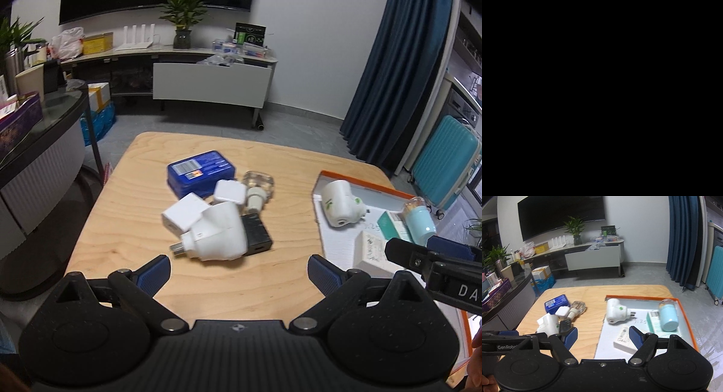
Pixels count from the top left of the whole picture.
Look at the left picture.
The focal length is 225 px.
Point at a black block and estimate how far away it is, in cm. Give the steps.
Location: (256, 233)
Endpoints: (255, 213), (259, 252)
Apparent size = sqrt((259 - 255)**2 + (252 - 213)**2) = 39 px
Physical size ~ 4.9 cm
Depth = focal length * physical size / apparent size = 225 * 4.9 / 39 = 28.3 cm
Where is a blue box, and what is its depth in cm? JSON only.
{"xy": [201, 173], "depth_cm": 29.8}
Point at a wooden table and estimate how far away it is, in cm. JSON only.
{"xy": [136, 187], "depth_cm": 30.7}
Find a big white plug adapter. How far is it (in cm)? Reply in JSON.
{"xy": [219, 234], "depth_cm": 21.6}
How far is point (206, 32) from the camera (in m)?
1.16
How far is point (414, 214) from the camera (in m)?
0.27
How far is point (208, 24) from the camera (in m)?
1.11
